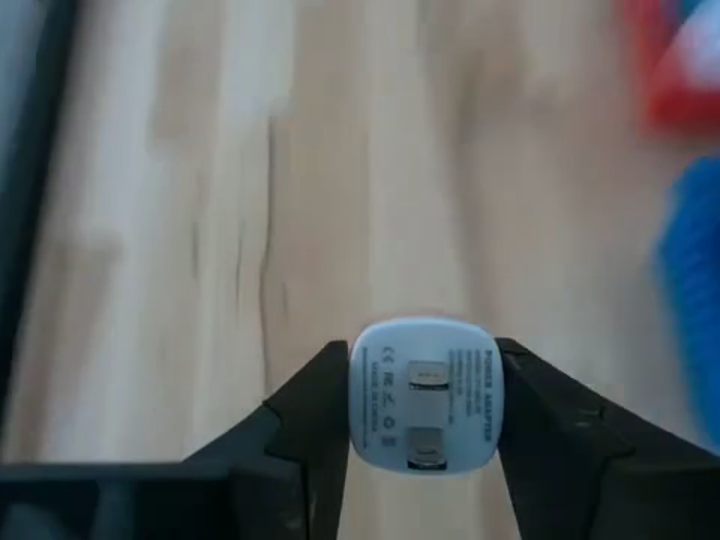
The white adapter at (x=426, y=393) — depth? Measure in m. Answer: Depth: 0.088 metres.
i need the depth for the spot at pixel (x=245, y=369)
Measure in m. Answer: Looks like 0.230 metres.
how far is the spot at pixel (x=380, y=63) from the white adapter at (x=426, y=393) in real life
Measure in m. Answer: approx 0.225 metres
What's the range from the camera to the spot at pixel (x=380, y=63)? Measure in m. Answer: Approximately 0.268 metres.
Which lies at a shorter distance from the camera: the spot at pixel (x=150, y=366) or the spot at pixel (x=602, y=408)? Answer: Pretty sure it's the spot at pixel (x=602, y=408).
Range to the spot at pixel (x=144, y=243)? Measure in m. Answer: 0.256 metres.
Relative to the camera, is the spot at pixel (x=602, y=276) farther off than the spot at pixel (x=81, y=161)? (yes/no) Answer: no
